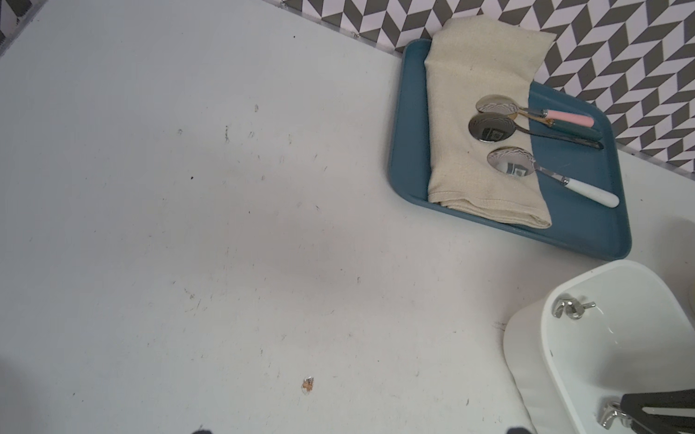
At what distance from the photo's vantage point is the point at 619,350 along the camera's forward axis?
1.103 feet

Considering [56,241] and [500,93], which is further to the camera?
[500,93]

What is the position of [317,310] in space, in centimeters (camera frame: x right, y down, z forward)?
(-2.7, 8.0, 27.2)

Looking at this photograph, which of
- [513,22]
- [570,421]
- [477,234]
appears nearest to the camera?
[570,421]

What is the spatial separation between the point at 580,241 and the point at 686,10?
0.25 m

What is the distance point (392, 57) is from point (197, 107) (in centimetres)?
24.8

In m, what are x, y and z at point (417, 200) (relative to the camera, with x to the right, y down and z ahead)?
(0.073, -0.014, 0.336)

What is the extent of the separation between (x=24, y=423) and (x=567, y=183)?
55.5cm

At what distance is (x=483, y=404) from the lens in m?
0.28

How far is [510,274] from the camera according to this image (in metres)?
0.34

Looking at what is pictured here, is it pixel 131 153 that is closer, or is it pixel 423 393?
pixel 423 393

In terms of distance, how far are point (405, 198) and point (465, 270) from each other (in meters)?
0.09

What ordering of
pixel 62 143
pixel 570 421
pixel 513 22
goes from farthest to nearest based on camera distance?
1. pixel 513 22
2. pixel 62 143
3. pixel 570 421

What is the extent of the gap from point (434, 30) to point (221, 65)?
264 millimetres

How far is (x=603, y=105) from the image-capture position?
468 mm

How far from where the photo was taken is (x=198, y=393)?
222mm

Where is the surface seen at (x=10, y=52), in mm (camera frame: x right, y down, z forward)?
(-320, -145, 298)

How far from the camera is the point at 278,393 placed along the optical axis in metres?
0.24

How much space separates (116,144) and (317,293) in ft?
0.75

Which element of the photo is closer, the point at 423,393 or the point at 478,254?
the point at 423,393

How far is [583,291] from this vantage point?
0.34m

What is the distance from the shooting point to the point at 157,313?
23.7cm

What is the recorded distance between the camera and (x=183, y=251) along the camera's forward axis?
10.35 inches
